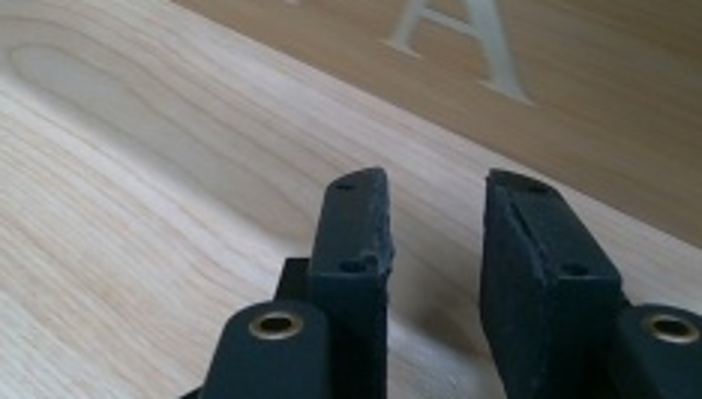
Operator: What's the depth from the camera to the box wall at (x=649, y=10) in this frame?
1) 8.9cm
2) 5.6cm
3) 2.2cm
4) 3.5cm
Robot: 1)
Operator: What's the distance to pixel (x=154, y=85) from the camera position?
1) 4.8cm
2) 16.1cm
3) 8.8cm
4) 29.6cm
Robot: 2)
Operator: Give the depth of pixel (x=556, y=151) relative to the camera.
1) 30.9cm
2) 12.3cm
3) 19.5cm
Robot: 2)
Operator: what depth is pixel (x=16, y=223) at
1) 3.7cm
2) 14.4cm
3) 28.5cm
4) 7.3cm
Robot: 2)
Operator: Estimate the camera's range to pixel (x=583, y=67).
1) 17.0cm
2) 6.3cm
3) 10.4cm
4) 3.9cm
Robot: 3)
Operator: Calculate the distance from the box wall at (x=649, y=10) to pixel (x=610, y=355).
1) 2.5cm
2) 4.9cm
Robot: 2)
